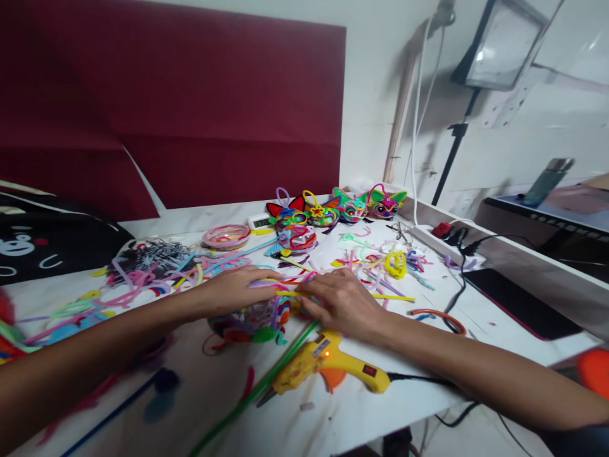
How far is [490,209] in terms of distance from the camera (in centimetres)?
83.3

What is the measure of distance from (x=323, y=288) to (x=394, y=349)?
0.112 m

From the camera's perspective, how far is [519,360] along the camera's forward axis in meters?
0.178

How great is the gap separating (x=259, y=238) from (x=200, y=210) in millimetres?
193

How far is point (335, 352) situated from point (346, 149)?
2.107ft

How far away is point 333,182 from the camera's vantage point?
2.115 ft

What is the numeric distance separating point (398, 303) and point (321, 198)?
436 mm

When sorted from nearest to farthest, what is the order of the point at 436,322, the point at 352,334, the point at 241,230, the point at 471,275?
1. the point at 352,334
2. the point at 436,322
3. the point at 471,275
4. the point at 241,230

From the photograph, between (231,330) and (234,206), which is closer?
(231,330)

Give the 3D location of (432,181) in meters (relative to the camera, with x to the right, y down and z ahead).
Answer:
(0.497, -0.244, 0.715)

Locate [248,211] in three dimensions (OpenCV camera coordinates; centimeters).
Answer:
(-15.5, -6.2, 59.4)

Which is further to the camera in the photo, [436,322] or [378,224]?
[378,224]

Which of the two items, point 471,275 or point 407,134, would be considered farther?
point 407,134

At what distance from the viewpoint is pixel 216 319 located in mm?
253

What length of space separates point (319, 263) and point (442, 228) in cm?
31.0

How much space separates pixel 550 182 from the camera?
621 millimetres

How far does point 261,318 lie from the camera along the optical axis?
0.254m

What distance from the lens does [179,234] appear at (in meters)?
0.620

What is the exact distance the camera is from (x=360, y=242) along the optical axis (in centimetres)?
49.8

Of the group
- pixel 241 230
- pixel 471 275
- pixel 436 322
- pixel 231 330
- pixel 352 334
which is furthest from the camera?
pixel 241 230

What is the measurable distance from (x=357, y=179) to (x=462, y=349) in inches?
24.19

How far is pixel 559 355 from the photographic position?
217 mm

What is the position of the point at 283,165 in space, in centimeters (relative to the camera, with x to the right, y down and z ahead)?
(-5.3, -23.0, 55.9)
